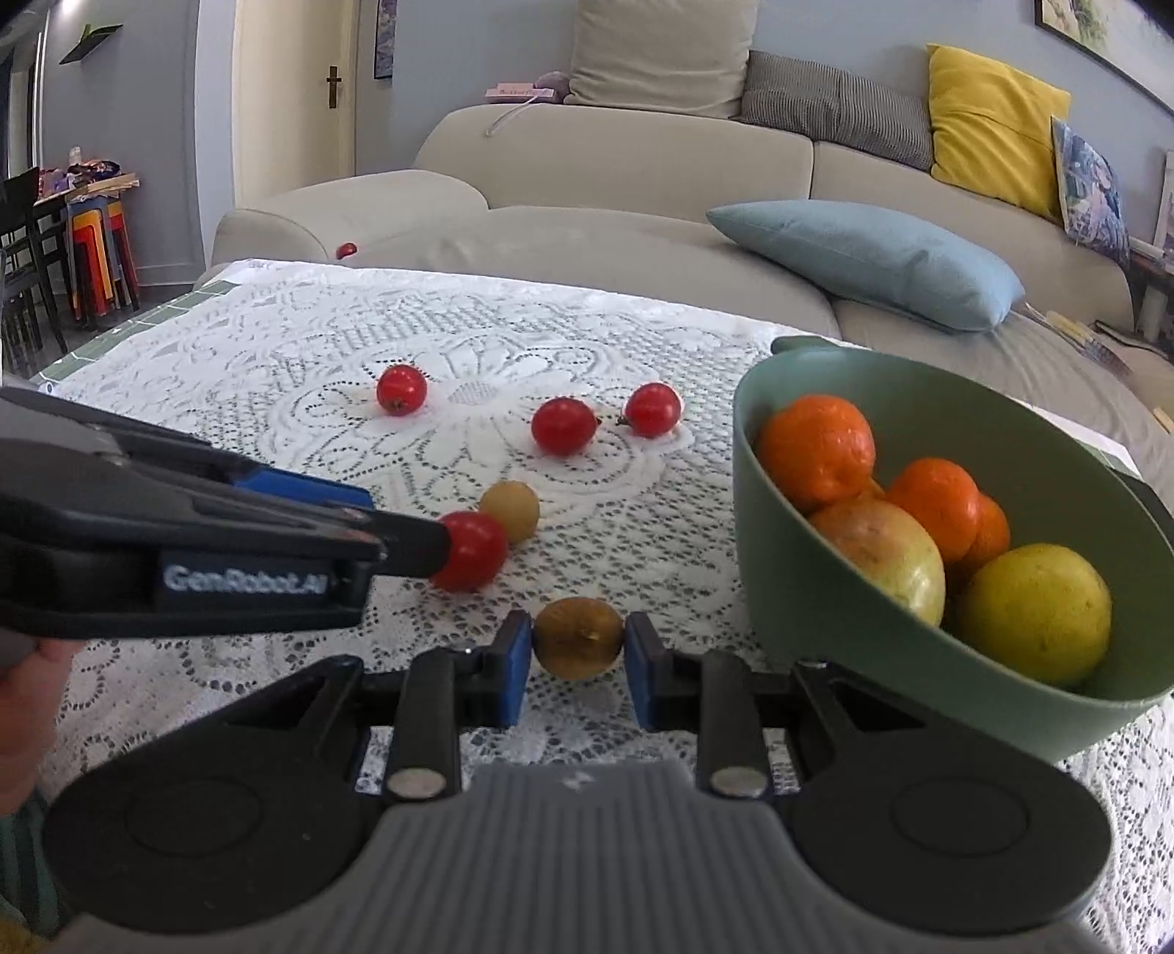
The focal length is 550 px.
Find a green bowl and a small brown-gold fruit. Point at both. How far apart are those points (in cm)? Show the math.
Green bowl: pixel (808, 610), depth ≈ 12.6 cm
Small brown-gold fruit: pixel (578, 637), depth ≈ 14.1 cm
Difference across the image ≈ 5.7 cm
Depth difference = 14.1 − 12.6 = 1.5 cm
Straight-line distance = √(difference across the image² + depth difference²) = √(5.7² + 1.5²) = 5.9 cm
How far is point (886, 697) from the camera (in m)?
0.071
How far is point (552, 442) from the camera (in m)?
0.277
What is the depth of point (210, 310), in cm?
49.6
